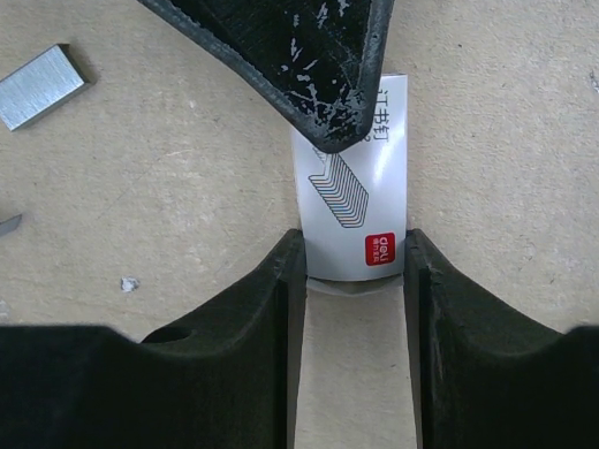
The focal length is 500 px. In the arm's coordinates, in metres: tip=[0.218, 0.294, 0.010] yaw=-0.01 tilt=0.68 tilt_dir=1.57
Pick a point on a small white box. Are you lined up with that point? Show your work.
Small white box: pixel (354, 190)
Where the gripper would land if it went straight down: (356, 237)
Gap right in the image: about 0.000 m
Gap up in the image: about 0.018 m
Image right, in the arm's axes = (cos(yaw), sin(yaw)) = (cos(-0.01), sin(-0.01)) = (1.000, -0.010)
Image up, in the arm's axes = (-sin(yaw), cos(yaw)) = (0.010, 1.000)
Move = gap right * image right + gap up * image up = 0.000 * (1.000, -0.010) + 0.018 * (0.010, 1.000) = (0.000, 0.018) m
Goal = tip + move = (0.218, 0.294) + (0.000, 0.018) = (0.218, 0.312) m
Length of the move = sqrt(0.000^2 + 0.018^2) = 0.018 m
Lined up (within 0.02 m)? 0.018 < 0.02, so yes
